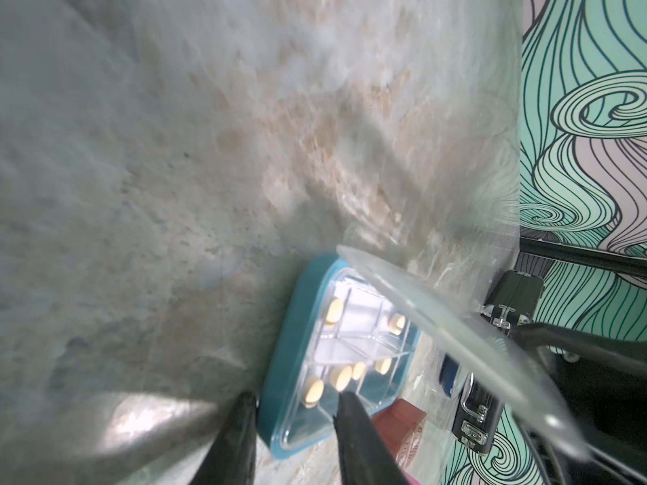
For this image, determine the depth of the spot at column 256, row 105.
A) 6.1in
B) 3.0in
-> B
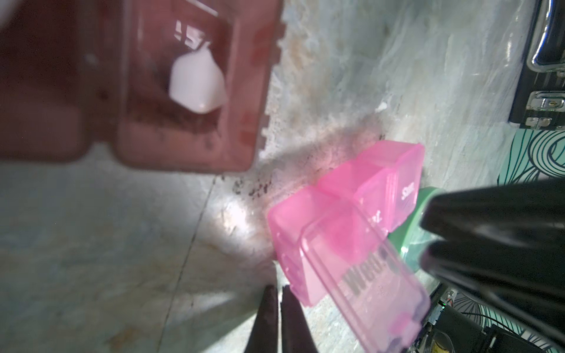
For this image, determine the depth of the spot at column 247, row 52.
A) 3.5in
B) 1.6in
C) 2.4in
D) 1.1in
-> C
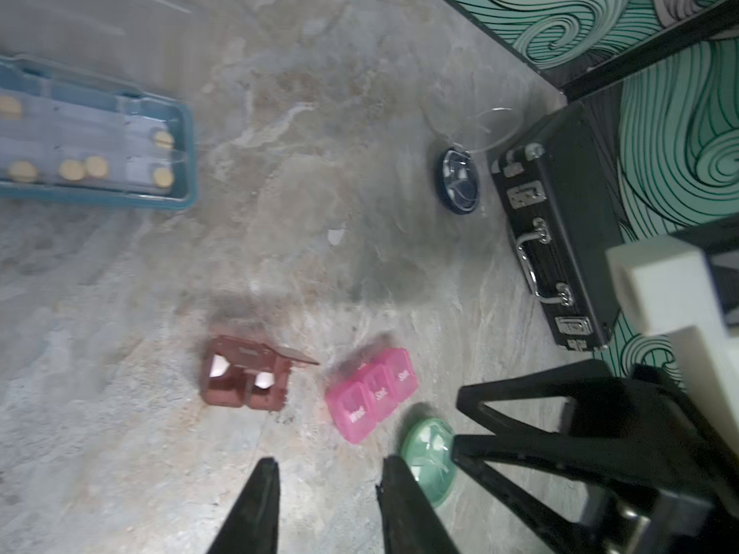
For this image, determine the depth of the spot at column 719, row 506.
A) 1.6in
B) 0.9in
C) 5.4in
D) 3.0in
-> C
